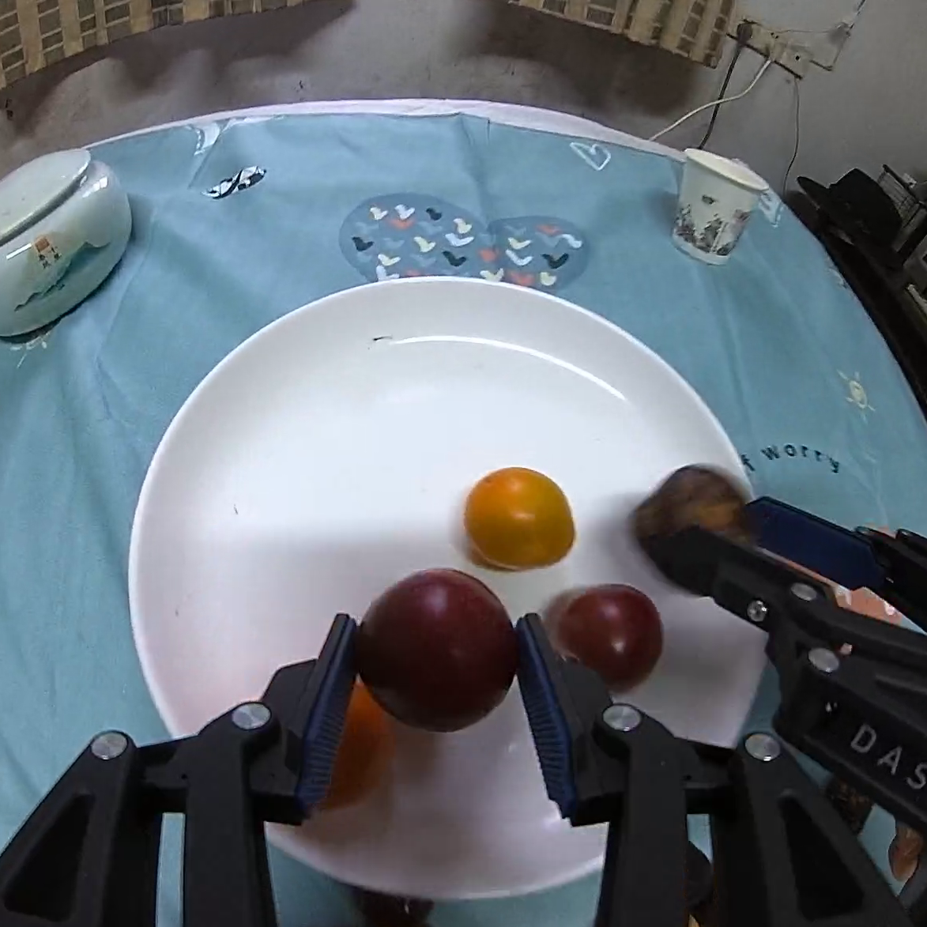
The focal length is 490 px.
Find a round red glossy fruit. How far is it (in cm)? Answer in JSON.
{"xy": [435, 650], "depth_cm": 10.4}
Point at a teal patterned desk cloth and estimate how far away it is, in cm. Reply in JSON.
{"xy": [28, 622], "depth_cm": 15.5}
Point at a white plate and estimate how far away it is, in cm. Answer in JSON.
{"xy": [322, 461], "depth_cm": 20.1}
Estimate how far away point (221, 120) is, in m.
0.335
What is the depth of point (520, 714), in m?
0.167
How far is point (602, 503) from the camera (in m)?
0.207
